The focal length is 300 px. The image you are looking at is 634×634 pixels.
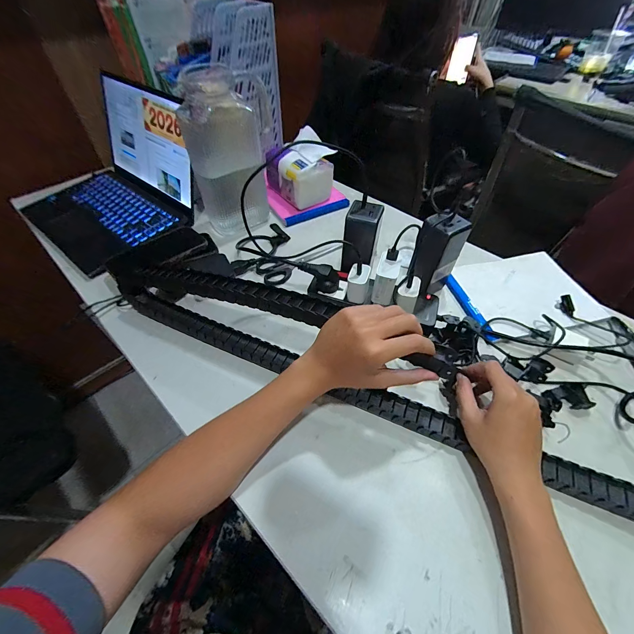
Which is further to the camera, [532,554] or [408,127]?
[408,127]

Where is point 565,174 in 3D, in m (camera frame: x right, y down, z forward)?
(0.588, -0.338, 0.716)

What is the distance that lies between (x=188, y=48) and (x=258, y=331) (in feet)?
2.060

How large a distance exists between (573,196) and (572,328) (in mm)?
447

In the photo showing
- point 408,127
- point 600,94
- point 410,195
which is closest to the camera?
point 408,127

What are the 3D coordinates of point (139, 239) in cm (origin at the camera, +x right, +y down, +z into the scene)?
(-34.5, -15.0, 58.7)

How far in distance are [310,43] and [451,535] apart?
52.79 inches

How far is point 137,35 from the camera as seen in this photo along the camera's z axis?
2.027ft

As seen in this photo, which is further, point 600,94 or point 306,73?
point 600,94

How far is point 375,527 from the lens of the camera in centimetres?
31.0

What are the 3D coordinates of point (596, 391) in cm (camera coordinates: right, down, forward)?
(38.3, 10.2, 41.5)

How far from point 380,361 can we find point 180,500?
23.0cm

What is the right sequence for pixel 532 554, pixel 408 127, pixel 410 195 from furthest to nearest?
pixel 410 195 > pixel 408 127 > pixel 532 554

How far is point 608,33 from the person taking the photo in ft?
4.342

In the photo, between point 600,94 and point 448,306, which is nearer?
point 448,306

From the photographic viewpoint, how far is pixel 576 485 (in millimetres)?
324

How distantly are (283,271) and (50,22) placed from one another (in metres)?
0.776

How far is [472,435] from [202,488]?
284 millimetres

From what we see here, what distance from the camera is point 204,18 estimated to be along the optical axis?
66.7 cm

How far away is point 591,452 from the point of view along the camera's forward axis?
14.28 inches

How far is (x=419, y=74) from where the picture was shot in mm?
807

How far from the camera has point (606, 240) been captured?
1.994 ft

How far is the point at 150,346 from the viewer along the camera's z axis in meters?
0.455
